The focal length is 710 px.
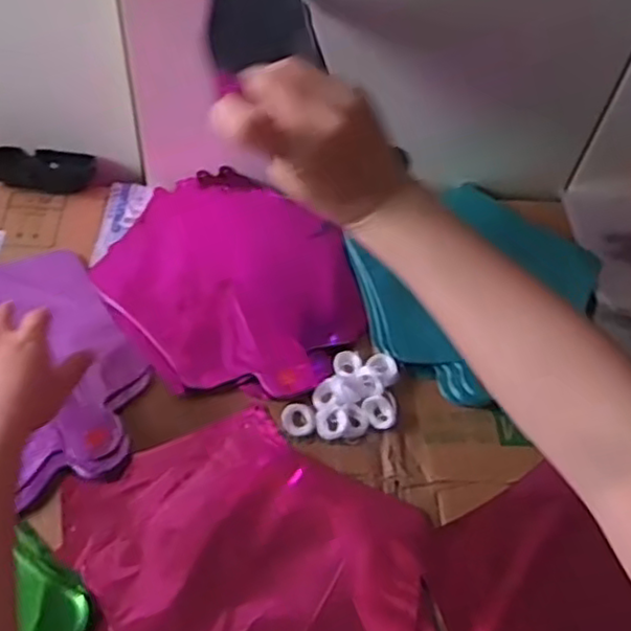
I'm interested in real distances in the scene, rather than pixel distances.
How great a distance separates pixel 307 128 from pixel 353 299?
307mm

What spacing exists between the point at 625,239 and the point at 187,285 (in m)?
0.483

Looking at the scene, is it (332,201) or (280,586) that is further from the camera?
(280,586)

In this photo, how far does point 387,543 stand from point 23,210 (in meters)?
0.484

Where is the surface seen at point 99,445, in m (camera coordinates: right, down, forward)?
(-0.170, 0.103, 0.551)

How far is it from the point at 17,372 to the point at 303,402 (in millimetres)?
233

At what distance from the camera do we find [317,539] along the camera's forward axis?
0.524 metres

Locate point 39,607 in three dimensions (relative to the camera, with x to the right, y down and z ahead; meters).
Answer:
(-0.188, 0.199, 0.469)

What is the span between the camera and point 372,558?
522 millimetres

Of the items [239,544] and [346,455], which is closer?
[239,544]

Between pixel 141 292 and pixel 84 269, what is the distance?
6.3cm

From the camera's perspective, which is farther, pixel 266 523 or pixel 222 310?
pixel 222 310

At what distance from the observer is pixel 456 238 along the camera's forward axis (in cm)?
41.3

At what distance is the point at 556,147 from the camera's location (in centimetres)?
82.9

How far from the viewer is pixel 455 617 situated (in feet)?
1.677

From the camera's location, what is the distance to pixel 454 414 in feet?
2.001

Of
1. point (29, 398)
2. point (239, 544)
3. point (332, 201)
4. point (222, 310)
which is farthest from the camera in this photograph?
point (222, 310)

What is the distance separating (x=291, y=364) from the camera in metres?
0.614

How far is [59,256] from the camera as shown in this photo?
67.5 centimetres

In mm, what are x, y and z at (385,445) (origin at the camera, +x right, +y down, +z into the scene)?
(58, 108, 587)

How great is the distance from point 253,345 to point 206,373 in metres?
0.049

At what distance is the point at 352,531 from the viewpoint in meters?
0.532

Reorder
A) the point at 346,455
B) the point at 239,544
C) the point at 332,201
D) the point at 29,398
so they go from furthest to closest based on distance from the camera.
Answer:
the point at 346,455, the point at 239,544, the point at 29,398, the point at 332,201
